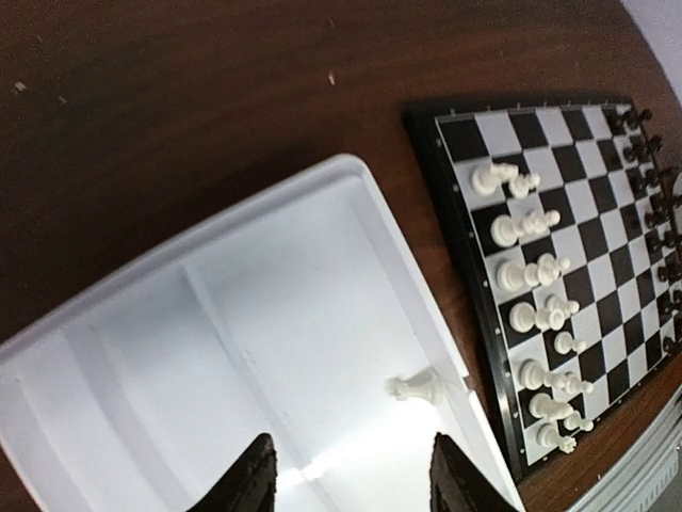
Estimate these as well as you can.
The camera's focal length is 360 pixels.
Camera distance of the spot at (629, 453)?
10.2 inches

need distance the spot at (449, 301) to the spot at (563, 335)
3.6 inches

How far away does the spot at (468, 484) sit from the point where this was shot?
2.6 inches

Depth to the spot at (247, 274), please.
7.9 inches

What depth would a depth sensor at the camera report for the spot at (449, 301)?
9.0 inches

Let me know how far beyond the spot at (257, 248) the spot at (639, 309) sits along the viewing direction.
1.8 inches

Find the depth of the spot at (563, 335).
8.7 inches

